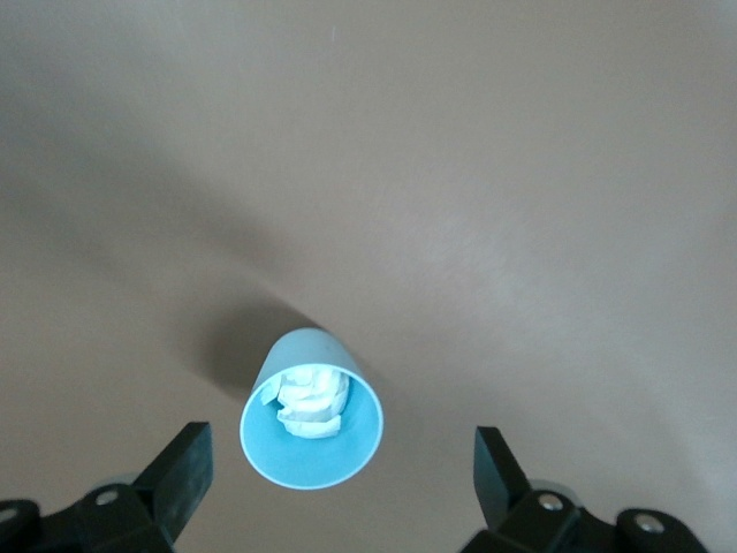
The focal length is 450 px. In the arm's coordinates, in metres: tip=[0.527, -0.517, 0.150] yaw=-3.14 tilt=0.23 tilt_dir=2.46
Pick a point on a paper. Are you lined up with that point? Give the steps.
Paper: pixel (313, 394)
Going straight down, the gripper lands at: (325, 358)
Gap right in the picture ≈ -0.007 m
Gap up in the picture ≈ -0.027 m
Picture right, in the arm's axes = (cos(yaw), sin(yaw)) = (cos(-3.14), sin(-3.14)) = (-1.000, -0.002)
Picture up, in the arm's axes = (-sin(yaw), cos(yaw)) = (0.002, -1.000)
Move = gap right × picture right + gap up × picture up = -0.007 × (-1.000, -0.002) + (-0.027) × (0.002, -1.000) = (0.007, 0.027) m
New position = tip + move = (0.527, -0.517) + (0.007, 0.027) = (0.534, -0.490) m
Distance to move = √(0.007² + 0.027²) = 0.028 m
Lined up (within 0.02 m)? 0.028 ≥ 0.02, so no
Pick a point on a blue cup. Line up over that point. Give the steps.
Blue cup: pixel (297, 463)
Going straight down, the gripper lands at: (325, 358)
Gap right in the picture ≈ -0.019 m
Gap up in the picture ≈ -0.061 m
Picture right, in the arm's axes = (cos(yaw), sin(yaw)) = (cos(-3.14), sin(-3.14)) = (-1.000, -0.002)
Picture up, in the arm's axes = (-sin(yaw), cos(yaw)) = (0.002, -1.000)
Move = gap right × picture right + gap up × picture up = -0.019 × (-1.000, -0.002) + (-0.061) × (0.002, -1.000) = (0.019, 0.061) m
New position = tip + move = (0.527, -0.517) + (0.019, 0.061) = (0.546, -0.456) m
Distance to move = √(0.019² + 0.061²) = 0.064 m
Lined up before the move (within 0.02 m)? 0.064 ≥ 0.02, so no
